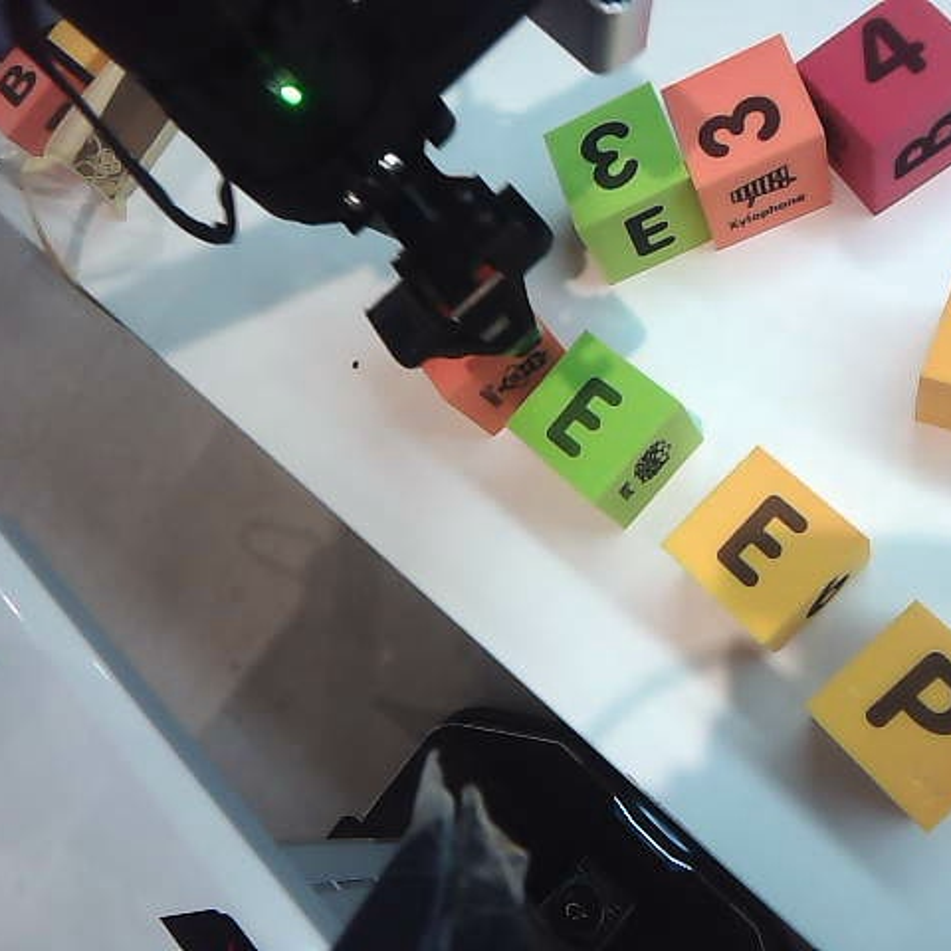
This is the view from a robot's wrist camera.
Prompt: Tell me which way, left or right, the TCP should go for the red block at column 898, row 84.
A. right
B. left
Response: A

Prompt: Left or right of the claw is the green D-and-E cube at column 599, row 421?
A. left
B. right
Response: B

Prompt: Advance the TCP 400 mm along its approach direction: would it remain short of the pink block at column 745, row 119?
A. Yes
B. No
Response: B

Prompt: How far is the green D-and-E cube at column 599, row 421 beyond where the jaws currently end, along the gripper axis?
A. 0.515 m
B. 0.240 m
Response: B

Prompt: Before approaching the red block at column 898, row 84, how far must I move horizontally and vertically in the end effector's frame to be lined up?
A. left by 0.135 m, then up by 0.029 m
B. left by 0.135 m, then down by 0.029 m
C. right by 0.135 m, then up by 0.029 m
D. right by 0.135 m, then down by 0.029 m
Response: C

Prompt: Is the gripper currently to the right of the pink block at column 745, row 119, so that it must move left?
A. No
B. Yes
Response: A

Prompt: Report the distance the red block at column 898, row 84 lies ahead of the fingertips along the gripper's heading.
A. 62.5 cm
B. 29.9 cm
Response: B

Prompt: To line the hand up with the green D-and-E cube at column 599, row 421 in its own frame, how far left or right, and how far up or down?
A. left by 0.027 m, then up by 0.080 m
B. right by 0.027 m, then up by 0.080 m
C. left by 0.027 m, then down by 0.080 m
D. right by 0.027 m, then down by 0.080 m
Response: D

